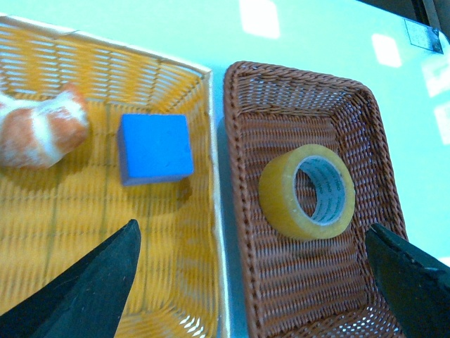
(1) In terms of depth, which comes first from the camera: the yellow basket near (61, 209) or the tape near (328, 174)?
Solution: the yellow basket
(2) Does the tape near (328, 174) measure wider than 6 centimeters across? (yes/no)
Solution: yes
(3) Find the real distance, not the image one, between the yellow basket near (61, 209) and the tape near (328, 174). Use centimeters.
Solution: approx. 30.1 centimeters
